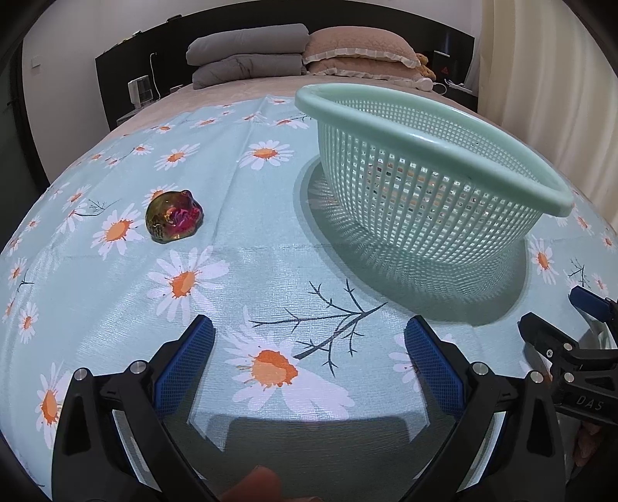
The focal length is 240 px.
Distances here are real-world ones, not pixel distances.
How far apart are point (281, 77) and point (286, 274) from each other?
1.183 m

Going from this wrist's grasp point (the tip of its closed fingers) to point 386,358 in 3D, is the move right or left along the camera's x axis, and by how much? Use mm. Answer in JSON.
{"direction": "right", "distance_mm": 36}

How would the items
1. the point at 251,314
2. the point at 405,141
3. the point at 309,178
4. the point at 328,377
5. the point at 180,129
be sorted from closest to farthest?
the point at 405,141
the point at 328,377
the point at 251,314
the point at 309,178
the point at 180,129

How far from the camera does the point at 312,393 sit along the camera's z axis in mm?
87

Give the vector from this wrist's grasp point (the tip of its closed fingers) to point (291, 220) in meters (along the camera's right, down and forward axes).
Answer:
(-0.011, -0.055, 0.026)

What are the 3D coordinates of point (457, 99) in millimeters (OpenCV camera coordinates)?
(1008, -1022, 1129)

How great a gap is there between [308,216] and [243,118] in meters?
0.270

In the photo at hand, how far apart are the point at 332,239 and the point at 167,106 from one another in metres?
0.849

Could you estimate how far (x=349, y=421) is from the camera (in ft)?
0.254

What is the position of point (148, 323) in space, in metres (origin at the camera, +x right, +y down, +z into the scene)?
(-0.089, 0.040, 0.106)

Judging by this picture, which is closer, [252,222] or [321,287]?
[321,287]

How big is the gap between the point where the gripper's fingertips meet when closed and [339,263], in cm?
3.3

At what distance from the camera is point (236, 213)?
164 mm

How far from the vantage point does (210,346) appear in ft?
0.324

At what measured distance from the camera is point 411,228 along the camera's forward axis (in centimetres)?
11.0

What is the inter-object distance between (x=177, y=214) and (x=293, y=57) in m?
1.237

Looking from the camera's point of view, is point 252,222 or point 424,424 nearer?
point 424,424

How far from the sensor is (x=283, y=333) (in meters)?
0.109

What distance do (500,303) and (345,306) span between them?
109 millimetres

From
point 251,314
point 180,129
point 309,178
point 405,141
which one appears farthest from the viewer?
point 180,129

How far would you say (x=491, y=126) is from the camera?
159 millimetres

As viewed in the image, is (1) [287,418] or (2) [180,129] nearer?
(1) [287,418]

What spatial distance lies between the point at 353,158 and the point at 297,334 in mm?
86

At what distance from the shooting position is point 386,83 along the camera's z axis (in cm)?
87.1

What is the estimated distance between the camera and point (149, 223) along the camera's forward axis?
143mm

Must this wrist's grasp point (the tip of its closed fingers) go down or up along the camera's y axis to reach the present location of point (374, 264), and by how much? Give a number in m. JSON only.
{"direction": "up", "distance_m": 0.027}

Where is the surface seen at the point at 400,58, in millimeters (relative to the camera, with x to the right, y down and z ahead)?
(494, -1031, 893)
